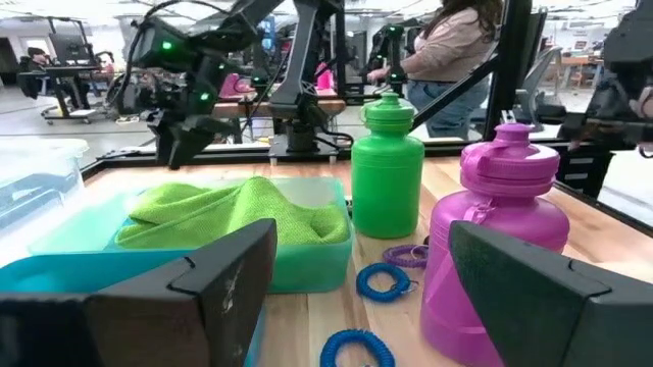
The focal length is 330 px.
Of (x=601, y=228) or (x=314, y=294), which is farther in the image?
(x=601, y=228)

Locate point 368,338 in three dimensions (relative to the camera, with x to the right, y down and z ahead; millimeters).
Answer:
(32, 123, 268)

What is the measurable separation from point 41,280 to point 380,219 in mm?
336

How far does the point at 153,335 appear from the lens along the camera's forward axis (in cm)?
5.1

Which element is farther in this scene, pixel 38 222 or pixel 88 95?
pixel 88 95

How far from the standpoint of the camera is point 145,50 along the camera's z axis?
0.45 m

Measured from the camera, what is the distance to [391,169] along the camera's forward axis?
0.39m

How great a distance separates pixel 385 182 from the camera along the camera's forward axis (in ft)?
1.29

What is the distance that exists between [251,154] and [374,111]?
1.345ft

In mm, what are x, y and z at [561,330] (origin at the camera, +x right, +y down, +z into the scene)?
(43, 27, 61)

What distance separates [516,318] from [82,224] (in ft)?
1.59

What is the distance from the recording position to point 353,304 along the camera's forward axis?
31.7cm

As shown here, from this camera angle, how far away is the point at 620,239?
435mm

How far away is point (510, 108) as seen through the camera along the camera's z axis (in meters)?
0.79

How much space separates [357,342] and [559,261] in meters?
0.23

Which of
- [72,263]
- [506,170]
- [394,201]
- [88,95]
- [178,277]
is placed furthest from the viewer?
[88,95]

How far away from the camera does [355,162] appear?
40.8cm
